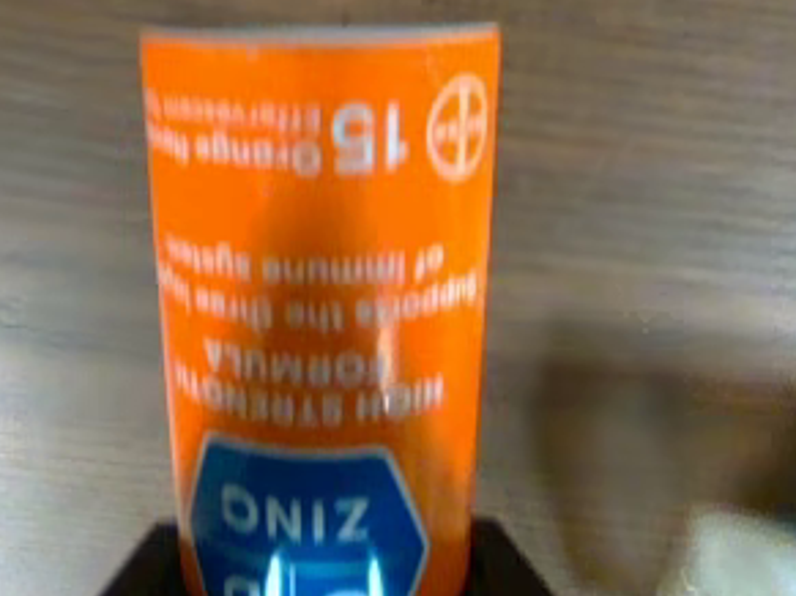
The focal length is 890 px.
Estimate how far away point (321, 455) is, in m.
0.07
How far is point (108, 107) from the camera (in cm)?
10.7
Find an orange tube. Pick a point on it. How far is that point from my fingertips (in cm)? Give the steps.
Where the fingertips would meet: at (329, 568), depth ≈ 9.5 cm
Orange tube: at (318, 127), depth ≈ 6.1 cm
Ahead = object depth - fingertip depth = 6.1 - 9.5 = -3.4 cm
Right of the fingertips ≈ 0.0 cm
Down from the fingertips ≈ -4.2 cm
Total distance = √(ahead² + right² + down²) = √((-3.4)² + 0.0² + (-4.2)²) = 5.4 cm
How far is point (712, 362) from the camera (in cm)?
11.5
